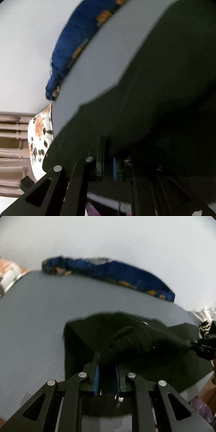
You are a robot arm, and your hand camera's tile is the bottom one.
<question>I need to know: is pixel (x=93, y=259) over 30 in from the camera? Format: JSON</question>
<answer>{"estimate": false}</answer>
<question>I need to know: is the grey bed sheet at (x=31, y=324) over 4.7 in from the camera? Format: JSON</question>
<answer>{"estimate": true}</answer>
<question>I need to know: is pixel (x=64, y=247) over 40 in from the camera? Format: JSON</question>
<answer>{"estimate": false}</answer>
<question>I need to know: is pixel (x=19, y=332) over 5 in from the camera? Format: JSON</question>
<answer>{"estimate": true}</answer>
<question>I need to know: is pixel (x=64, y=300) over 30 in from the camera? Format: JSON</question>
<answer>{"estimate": false}</answer>
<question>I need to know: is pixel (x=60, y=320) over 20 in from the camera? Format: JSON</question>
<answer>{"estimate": false}</answer>
